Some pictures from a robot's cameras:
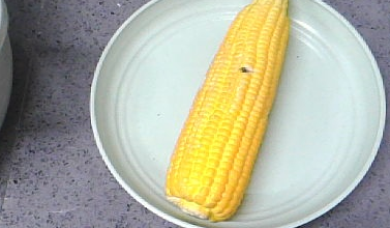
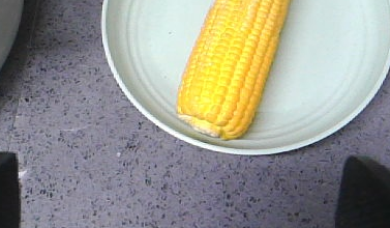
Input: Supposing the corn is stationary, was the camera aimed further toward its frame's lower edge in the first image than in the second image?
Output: no
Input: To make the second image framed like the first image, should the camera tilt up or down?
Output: up
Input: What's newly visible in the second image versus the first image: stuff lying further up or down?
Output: down
